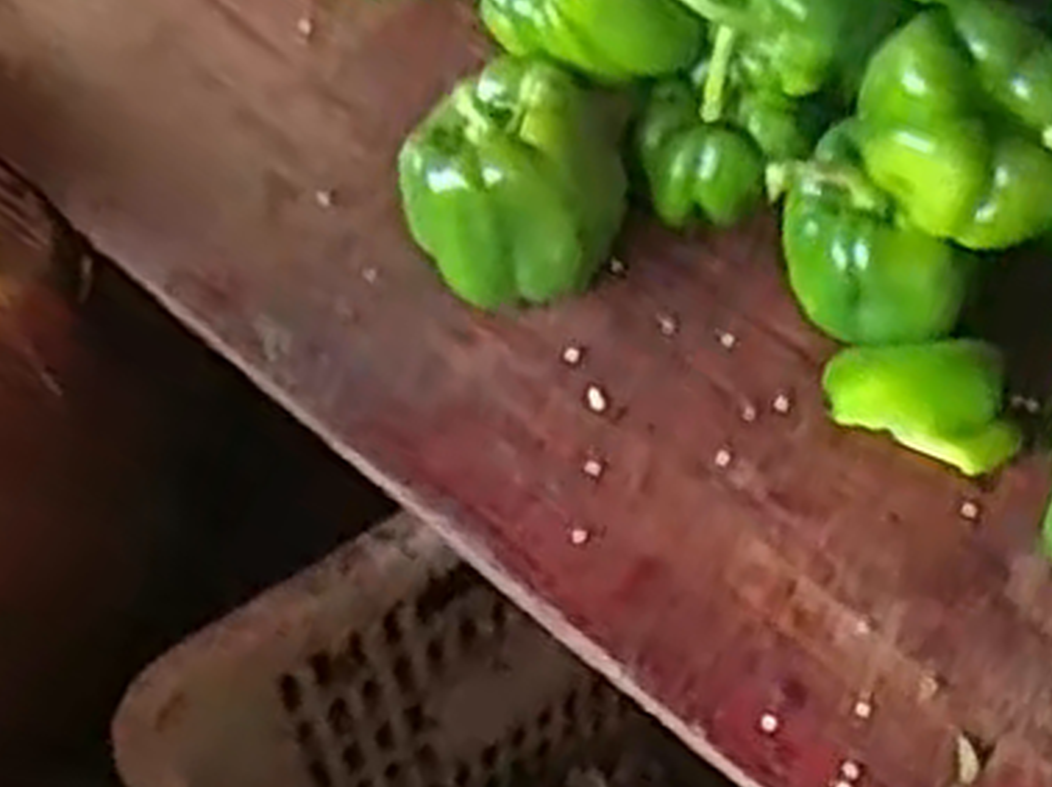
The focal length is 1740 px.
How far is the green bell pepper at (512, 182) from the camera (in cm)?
63.3
